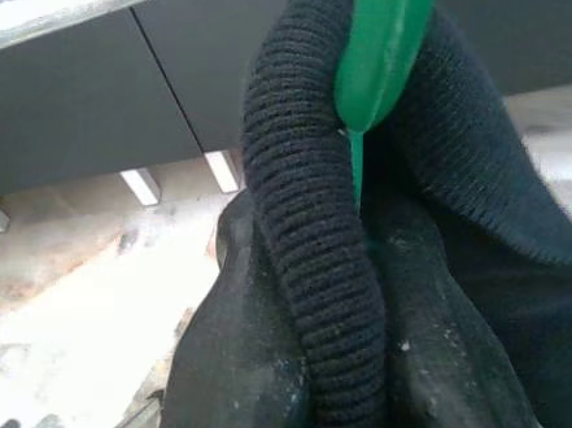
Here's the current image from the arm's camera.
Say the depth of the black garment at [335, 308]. approx. 5.7cm
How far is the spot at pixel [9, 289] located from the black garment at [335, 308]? approx. 119.1cm
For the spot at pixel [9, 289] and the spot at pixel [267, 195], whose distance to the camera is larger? the spot at pixel [9, 289]
